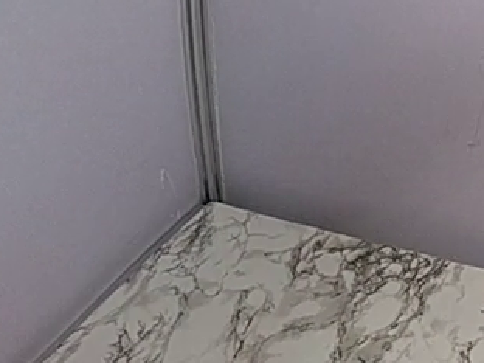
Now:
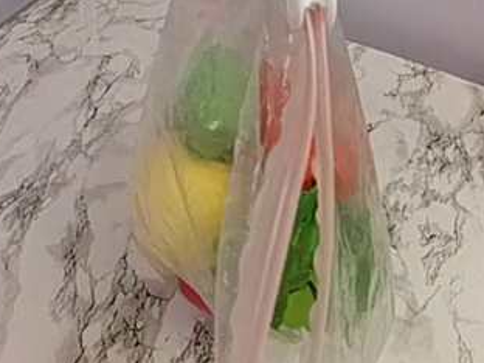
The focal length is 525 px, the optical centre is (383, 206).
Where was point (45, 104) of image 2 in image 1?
[198, 336]
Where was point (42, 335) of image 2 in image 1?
out of view
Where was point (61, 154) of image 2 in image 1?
out of view
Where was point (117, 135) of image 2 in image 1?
out of view
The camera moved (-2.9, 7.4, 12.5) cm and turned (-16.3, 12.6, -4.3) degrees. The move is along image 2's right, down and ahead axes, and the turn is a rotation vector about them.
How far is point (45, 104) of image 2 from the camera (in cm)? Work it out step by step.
Same point in image 1: (198, 336)
Lens distortion: too large to triangulate
Depth by eye ≈ 45.6 cm
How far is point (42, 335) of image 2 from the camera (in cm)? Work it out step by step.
Same point in image 1: out of view, so can't triangulate
Depth by eye ≈ 31.5 cm
